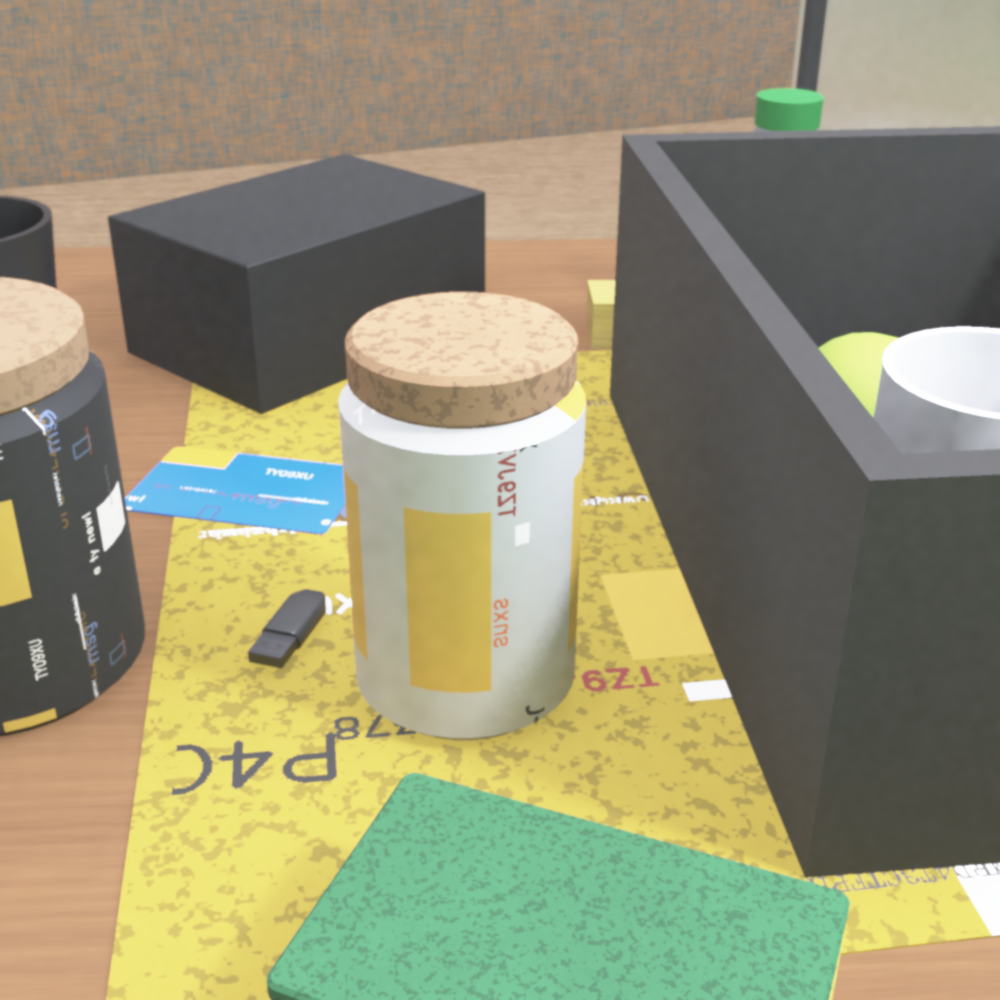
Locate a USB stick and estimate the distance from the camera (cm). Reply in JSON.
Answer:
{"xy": [288, 628], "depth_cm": 43.3}

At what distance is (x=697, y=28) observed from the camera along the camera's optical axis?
4079mm

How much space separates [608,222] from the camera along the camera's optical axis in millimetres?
3332

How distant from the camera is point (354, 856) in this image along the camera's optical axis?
0.306m

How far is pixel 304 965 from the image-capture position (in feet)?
0.914

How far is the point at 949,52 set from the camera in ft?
5.416

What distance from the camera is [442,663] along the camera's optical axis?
0.374m

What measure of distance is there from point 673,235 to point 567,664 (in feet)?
0.533

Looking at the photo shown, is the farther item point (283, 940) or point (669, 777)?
point (669, 777)

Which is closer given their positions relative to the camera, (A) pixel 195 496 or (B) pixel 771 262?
(A) pixel 195 496

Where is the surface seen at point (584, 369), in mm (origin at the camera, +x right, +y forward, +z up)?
(41, 633, 63)

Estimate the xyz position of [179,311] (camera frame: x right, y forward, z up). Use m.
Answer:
(-0.147, 0.601, 0.086)

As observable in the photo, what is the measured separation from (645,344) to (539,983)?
11.76 inches

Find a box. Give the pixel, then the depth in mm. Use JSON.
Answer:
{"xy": [287, 271], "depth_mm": 571}

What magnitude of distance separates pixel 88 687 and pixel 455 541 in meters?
0.131

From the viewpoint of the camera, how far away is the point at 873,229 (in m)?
0.567

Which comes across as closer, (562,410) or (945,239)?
(562,410)

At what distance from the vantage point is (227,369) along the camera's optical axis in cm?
59.2

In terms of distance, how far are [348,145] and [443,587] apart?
3674 mm
